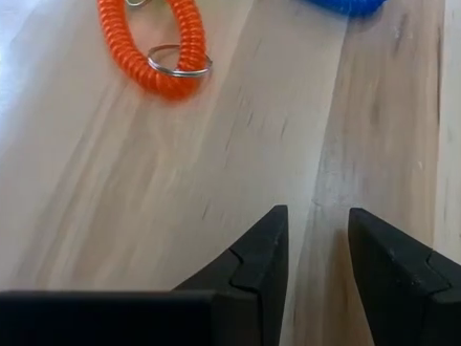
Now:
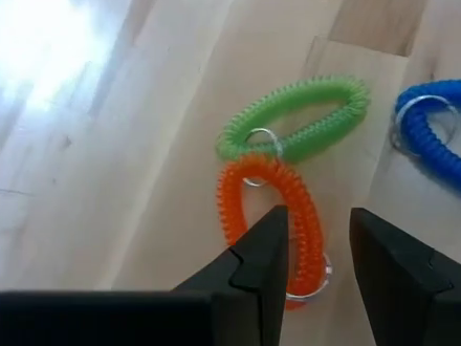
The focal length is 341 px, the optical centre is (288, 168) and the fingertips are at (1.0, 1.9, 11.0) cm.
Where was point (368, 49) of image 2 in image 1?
out of view
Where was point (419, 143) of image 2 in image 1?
out of view
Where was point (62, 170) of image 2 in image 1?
out of view
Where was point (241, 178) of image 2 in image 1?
out of view
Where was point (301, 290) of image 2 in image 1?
[186, 67]
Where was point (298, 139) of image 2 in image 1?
out of view
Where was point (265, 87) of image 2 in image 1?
out of view
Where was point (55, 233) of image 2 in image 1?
out of view
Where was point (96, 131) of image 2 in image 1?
out of view
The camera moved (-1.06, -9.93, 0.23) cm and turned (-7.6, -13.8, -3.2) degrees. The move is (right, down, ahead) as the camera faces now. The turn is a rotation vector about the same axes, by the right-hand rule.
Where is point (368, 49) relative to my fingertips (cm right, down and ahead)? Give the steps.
Match in image 1: out of view, so can't triangulate
Depth ≈ 15.5 cm
Right of the camera = (x − centre x) × depth ÷ focal length = (368 − 288) × 15.5 ÷ 341 = 3.6 cm
Down from the camera = (y − centre y) × depth ÷ focal length = (49 − 168) × 15.5 ÷ 341 = -5.4 cm
From the fingertips = (right, down, depth) − fingertips = (3.6, -5.4, 15.5) − (1.0, 1.9, 11.0) = (2.6, -7.3, 4.5) cm
Between the fingers? no
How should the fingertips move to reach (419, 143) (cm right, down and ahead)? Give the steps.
Match in image 1: out of view, so can't triangulate
Depth ≈ 13.3 cm
Right of the camera = (x − centre x) × depth ÷ focal length = (419 − 288) × 13.3 ÷ 341 = 5.1 cm
Down from the camera = (y − centre y) × depth ÷ focal length = (143 − 168) × 13.3 ÷ 341 = -1.0 cm
From the fingertips = (right, down, depth) − fingertips = (5.1, -1.0, 13.3) − (1.0, 1.9, 11.0) = (4.1, -2.9, 2.3) cm
Between the fingers? no
